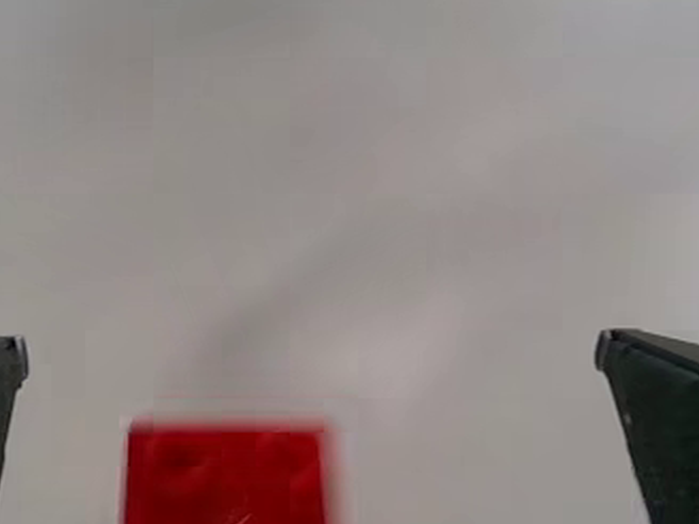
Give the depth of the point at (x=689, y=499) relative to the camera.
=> 3.4 inches
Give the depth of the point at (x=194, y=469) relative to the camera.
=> 4.7 inches
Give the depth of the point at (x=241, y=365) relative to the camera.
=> 6.6 inches
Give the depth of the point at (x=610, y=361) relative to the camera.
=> 4.2 inches
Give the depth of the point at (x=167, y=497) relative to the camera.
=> 4.6 inches
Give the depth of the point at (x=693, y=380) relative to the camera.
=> 3.4 inches
